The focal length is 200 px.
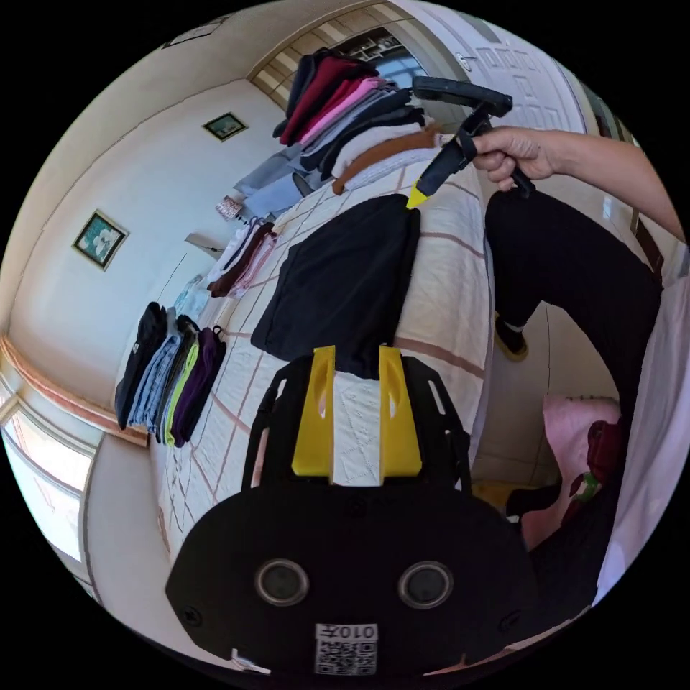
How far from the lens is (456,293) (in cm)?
25.9

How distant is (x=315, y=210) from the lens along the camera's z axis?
731 mm

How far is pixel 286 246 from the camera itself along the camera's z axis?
713mm

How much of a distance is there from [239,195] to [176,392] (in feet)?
9.599

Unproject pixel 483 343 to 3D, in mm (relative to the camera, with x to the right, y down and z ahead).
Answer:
(195, -12, 254)

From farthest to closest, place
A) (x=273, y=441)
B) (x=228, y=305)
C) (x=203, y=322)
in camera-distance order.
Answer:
1. (x=203, y=322)
2. (x=228, y=305)
3. (x=273, y=441)

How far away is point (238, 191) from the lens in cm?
202.6

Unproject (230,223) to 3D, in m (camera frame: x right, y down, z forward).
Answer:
(-1.614, -1.747, 2.120)

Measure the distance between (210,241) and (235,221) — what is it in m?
0.443

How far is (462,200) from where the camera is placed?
0.325 metres

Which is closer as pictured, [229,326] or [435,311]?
[435,311]

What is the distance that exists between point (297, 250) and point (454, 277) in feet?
1.336

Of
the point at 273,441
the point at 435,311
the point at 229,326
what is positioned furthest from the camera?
the point at 229,326

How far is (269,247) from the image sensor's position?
79.1 centimetres

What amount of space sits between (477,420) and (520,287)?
0.345 m

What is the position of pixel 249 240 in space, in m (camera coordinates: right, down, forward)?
(-0.424, -0.472, 0.716)

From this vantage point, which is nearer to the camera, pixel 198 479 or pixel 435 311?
pixel 435 311

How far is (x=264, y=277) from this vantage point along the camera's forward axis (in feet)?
2.283

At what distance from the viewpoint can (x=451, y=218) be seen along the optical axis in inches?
12.03

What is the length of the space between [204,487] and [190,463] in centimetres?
18.0

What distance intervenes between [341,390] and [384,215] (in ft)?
1.105

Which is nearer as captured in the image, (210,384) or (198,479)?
(198,479)

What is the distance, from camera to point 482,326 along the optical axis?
25.9 cm
